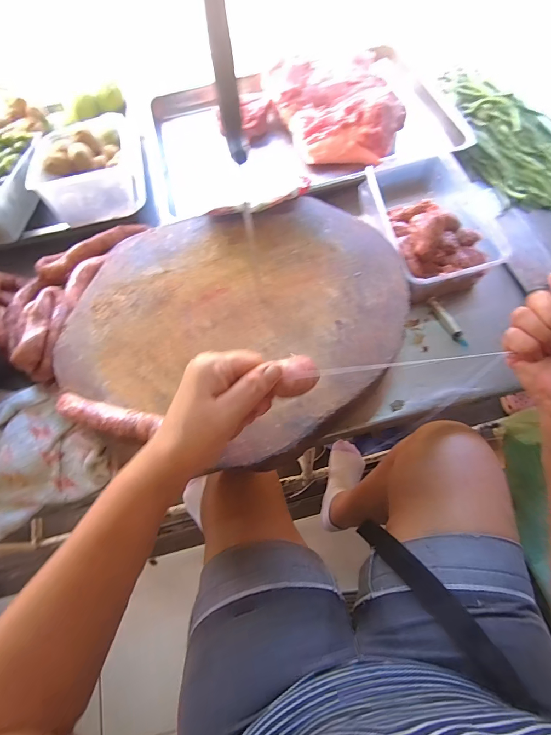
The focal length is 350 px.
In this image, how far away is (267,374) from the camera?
26.6cm

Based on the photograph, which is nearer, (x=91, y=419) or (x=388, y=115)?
(x=91, y=419)

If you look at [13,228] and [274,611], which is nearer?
[274,611]

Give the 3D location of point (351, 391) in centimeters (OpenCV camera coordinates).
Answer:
(8.8, 2.8, 41.2)

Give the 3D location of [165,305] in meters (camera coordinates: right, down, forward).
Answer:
(-0.152, -0.085, 0.487)

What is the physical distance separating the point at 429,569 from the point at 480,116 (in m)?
0.786

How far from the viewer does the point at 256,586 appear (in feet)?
1.426

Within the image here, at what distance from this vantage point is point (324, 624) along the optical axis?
0.422 m

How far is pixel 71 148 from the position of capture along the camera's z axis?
2.063 feet

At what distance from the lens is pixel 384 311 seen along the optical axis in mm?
459

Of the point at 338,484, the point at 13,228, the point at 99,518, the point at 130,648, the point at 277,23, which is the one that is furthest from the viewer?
the point at 277,23

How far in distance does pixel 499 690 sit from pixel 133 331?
563 millimetres

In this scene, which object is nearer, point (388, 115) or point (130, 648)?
point (388, 115)

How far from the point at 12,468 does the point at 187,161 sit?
0.654 metres

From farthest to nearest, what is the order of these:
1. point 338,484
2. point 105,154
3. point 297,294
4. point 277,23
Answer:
1. point 277,23
2. point 338,484
3. point 105,154
4. point 297,294

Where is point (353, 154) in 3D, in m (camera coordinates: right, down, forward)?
(0.149, -0.405, 0.674)

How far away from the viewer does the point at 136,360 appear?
1.493 feet

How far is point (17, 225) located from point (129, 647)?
1.069 m

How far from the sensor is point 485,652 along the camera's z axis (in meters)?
0.370

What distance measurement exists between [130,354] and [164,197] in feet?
1.189

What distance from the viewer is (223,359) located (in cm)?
26.5

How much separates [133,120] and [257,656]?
0.931 meters

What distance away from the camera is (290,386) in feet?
0.922
